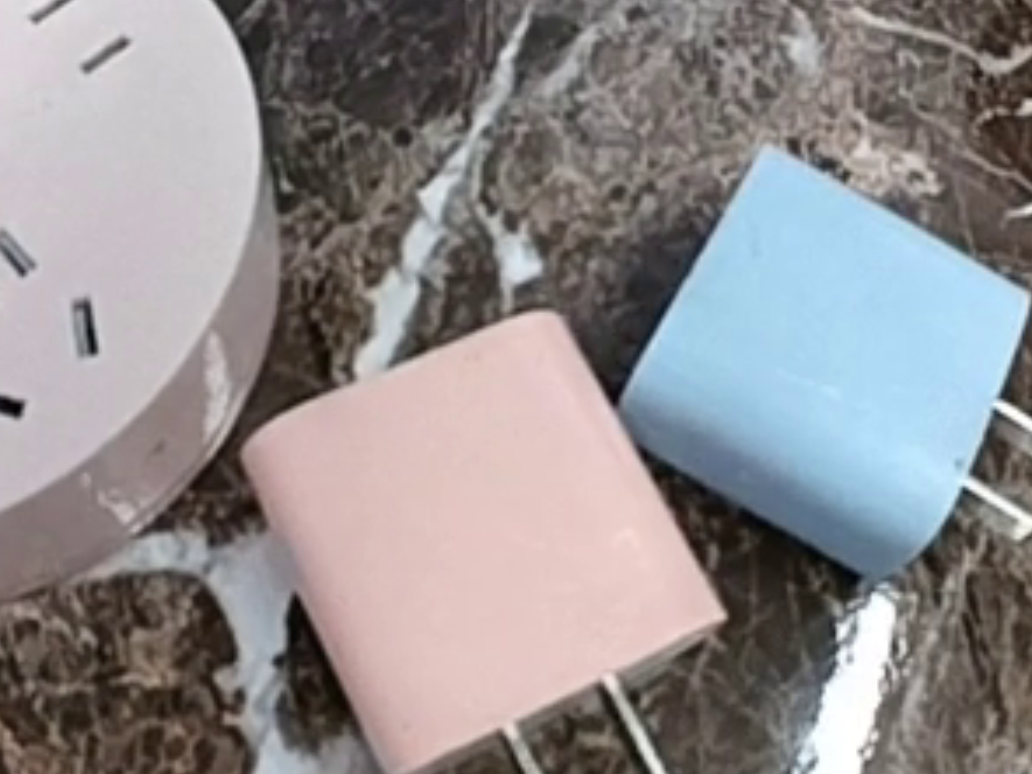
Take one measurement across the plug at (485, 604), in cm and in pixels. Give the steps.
Real size ~ 4.1 cm
Edge pixels: (336, 674), (673, 518)
Size in pixels = sqrt((673 - 336)**2 + (674 - 518)**2) = 371 px
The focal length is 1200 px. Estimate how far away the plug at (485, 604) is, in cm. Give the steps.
Distance from the camera = focal length * real size / size in pixels = 1200 * 4.1 / 371 = 13.3 cm
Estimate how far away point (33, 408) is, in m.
0.130
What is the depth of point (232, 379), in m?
0.150
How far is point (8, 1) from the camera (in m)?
0.158
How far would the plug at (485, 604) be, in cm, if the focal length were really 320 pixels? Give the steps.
Distance from the camera = focal length * real size / size in pixels = 320 * 4.1 / 371 = 3.5 cm
